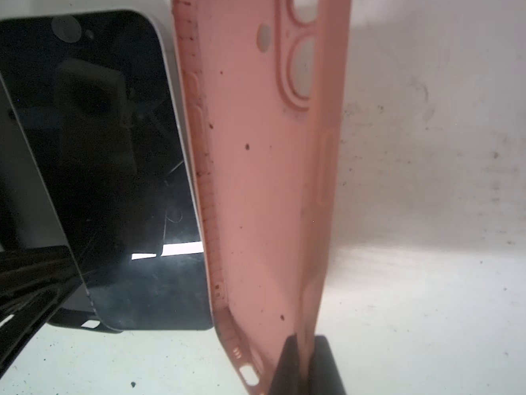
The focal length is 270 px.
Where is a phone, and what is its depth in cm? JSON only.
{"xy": [81, 66], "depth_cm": 11.2}
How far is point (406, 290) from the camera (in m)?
0.123
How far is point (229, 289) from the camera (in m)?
0.132
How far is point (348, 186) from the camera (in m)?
0.113
